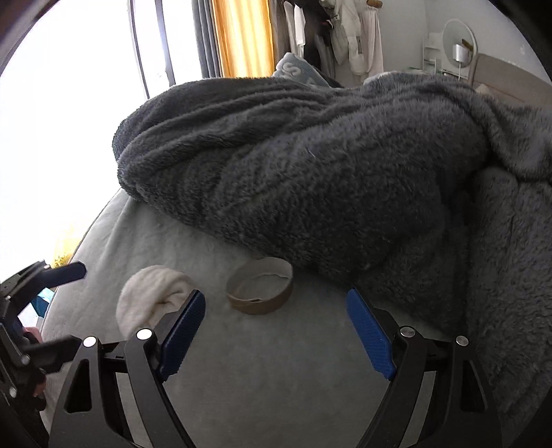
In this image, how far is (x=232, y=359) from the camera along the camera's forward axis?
0.433ft

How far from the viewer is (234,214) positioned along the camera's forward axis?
155 millimetres

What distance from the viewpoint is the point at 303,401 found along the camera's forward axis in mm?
106

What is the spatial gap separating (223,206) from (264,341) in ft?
0.348

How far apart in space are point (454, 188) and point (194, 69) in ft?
7.860

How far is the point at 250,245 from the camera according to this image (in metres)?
0.167

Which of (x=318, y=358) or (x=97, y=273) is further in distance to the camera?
(x=97, y=273)

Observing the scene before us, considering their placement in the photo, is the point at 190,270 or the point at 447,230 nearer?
the point at 447,230

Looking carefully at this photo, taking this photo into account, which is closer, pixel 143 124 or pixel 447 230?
pixel 447 230

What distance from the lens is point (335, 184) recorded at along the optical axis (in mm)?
120

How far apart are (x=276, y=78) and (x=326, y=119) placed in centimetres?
15.7

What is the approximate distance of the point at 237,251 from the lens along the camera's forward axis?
213 mm

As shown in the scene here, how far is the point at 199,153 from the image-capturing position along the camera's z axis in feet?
0.583

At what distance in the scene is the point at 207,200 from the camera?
0.170m

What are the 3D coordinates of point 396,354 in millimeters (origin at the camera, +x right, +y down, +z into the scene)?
(46, 47, 61)

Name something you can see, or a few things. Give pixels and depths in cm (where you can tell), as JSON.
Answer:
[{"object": "bright window", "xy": [69, 121]}, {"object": "wad", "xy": [152, 293], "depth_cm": 13.5}, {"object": "tape roll", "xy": [259, 289], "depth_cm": 17.6}]

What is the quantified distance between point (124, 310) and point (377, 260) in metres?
0.195

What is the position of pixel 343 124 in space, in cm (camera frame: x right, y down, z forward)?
(4.9, -7.7, 13.3)
